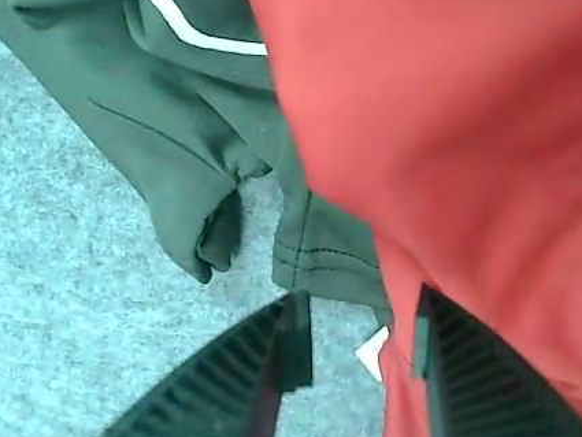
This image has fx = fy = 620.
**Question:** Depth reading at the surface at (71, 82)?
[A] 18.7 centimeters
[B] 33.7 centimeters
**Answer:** A

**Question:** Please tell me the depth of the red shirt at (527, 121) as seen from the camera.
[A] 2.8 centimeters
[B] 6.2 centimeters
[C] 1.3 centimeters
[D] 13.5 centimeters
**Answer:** D

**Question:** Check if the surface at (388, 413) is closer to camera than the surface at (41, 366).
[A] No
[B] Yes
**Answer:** B

